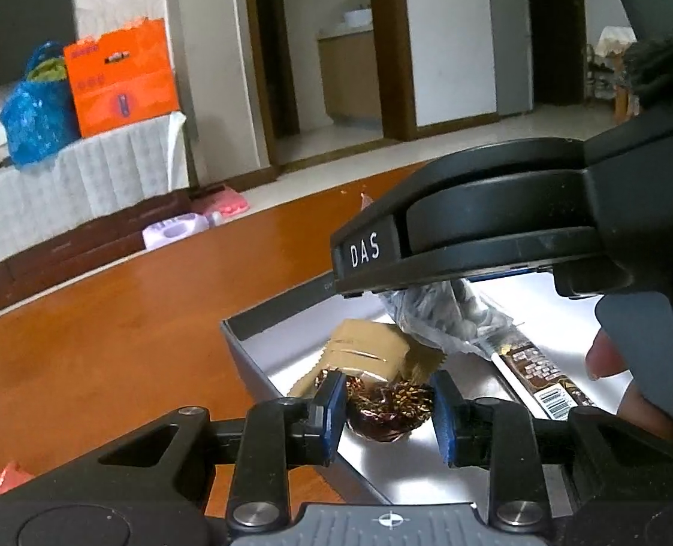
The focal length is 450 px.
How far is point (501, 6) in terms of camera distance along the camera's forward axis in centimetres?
288.6

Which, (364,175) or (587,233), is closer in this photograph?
(587,233)

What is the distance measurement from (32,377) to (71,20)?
6.905ft

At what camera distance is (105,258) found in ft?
5.706

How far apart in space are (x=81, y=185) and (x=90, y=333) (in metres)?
1.539

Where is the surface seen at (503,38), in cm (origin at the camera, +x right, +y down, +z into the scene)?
(125.6, -185.8, 300.1)

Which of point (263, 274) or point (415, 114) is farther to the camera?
point (415, 114)

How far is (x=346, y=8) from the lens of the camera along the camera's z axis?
140.70 inches

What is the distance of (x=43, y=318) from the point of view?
1.237 ft

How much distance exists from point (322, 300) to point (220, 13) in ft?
7.361

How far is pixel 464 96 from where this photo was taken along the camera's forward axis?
302.2cm

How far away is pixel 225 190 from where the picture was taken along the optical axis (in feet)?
7.316

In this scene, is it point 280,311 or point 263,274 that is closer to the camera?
point 280,311

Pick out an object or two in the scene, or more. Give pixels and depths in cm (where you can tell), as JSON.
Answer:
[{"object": "foil-wrapped candy", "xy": [389, 410], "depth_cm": 13.6}, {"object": "open box", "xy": [246, 352]}]

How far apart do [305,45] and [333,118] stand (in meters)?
0.725

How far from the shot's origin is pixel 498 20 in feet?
9.579

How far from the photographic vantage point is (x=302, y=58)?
3602 mm

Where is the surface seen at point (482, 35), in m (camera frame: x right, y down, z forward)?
(1.040, -1.784, 2.890)
